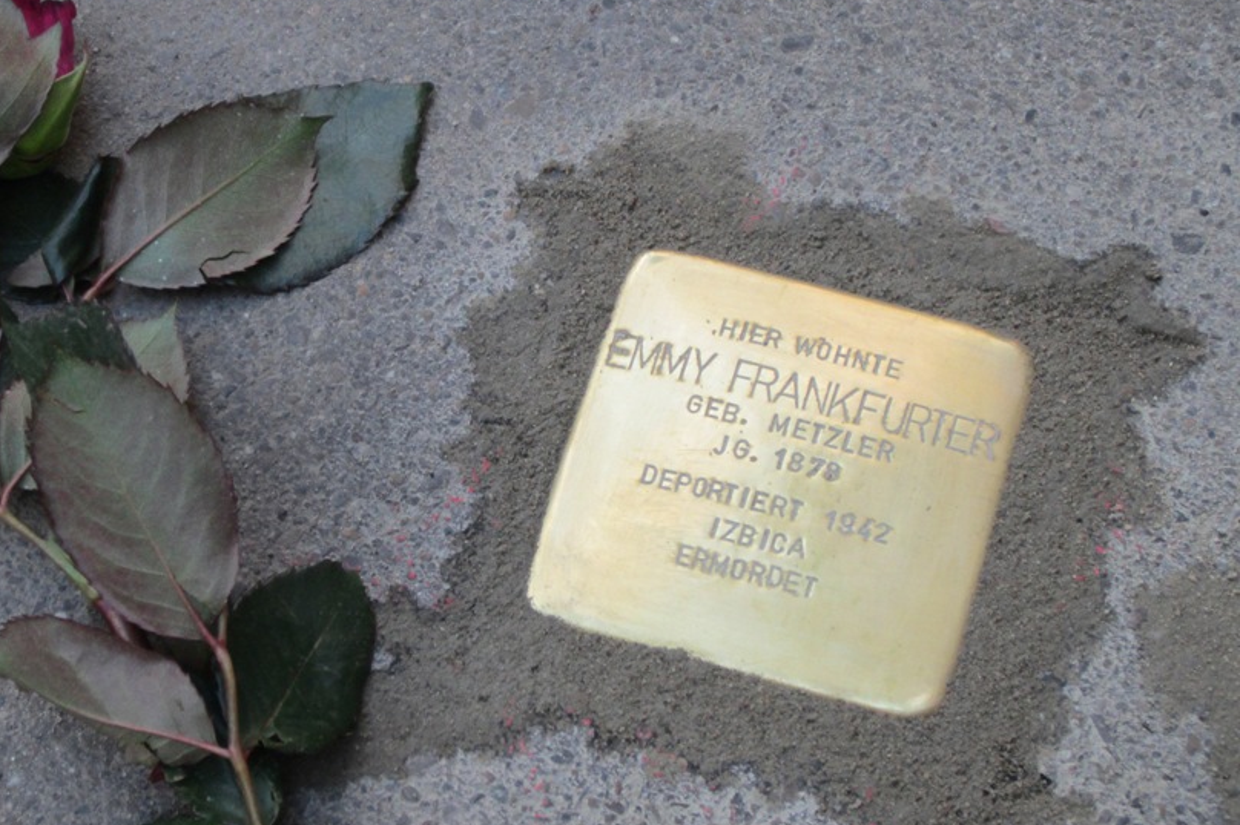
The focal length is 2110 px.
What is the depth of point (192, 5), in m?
0.510
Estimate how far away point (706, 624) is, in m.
0.457
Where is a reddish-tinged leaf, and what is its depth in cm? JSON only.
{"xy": [135, 496], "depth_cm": 42.2}
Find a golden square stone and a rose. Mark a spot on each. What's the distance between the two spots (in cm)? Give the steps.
Golden square stone: at (784, 482), depth ≈ 45.9 cm
Rose: at (37, 25), depth ≈ 46.7 cm
Offset in the image plane ≈ 19.3 cm
Depth offset = 46.7 − 45.9 = 0.8 cm
Distance = √(offset in the image plane² + depth offset²) = √(19.3² + 0.8²) = 19.3 cm
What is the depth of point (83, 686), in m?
0.429
